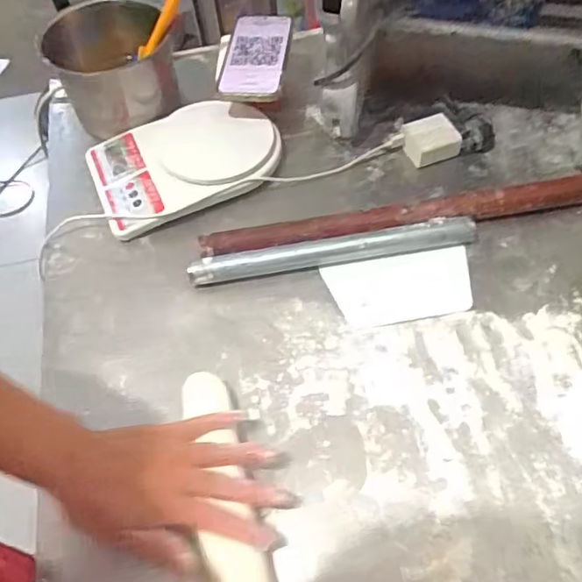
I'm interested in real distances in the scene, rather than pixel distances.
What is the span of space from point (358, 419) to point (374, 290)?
137mm

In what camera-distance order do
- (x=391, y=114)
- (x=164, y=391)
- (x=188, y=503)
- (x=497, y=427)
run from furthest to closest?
1. (x=391, y=114)
2. (x=164, y=391)
3. (x=497, y=427)
4. (x=188, y=503)

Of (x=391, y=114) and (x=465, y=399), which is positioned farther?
(x=391, y=114)

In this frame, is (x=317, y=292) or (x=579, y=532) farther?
(x=317, y=292)

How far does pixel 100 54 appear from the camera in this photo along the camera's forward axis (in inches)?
30.30

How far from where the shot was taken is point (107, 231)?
606 mm

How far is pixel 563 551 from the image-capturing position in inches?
16.36

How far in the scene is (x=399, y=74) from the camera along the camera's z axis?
0.696 m

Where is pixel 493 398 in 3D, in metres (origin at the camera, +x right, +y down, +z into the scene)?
(0.179, 0.095, 0.490)

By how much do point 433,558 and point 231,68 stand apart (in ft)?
1.859

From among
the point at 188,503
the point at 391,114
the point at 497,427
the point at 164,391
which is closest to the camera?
the point at 188,503

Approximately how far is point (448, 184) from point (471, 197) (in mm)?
68

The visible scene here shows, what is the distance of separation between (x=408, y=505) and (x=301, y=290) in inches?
8.93

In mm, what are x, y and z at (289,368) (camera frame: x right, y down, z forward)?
(-1, 73, 520)

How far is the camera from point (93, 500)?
0.389m

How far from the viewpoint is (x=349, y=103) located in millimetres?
638

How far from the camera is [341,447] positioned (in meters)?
0.474

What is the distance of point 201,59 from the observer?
2.661ft

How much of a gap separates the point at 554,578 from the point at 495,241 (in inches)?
12.48

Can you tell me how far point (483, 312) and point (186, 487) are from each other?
0.318 meters

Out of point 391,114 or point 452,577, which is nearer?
point 452,577

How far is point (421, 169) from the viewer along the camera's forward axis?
65.2 cm

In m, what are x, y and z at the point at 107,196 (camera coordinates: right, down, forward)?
(-0.209, -0.107, 0.631)
